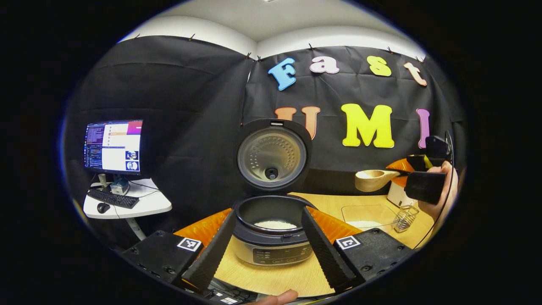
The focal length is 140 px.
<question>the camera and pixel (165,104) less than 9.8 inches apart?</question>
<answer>no</answer>
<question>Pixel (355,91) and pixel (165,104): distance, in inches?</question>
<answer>45 inches</answer>
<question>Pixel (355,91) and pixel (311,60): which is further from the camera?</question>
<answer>pixel (311,60)</answer>
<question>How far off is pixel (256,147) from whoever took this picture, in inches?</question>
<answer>13 inches</answer>
